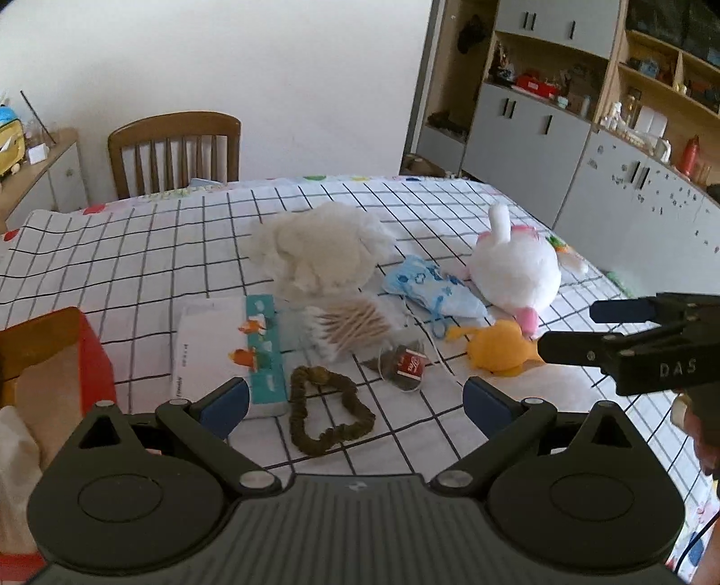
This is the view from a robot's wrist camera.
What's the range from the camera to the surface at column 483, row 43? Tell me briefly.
About 7.0 feet.
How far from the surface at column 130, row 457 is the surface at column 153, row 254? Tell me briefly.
Estimated: 1.2 feet.
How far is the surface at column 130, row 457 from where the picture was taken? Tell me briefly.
Roughly 0.2 feet from the viewpoint.
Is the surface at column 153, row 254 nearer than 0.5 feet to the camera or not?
no
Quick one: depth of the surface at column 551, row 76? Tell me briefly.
I'd say 5.8 feet.
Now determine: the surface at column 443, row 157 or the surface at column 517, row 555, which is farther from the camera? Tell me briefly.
The surface at column 443, row 157 is the farther one.
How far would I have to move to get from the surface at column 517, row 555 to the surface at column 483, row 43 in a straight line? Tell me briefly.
That's roughly 10.7 feet.
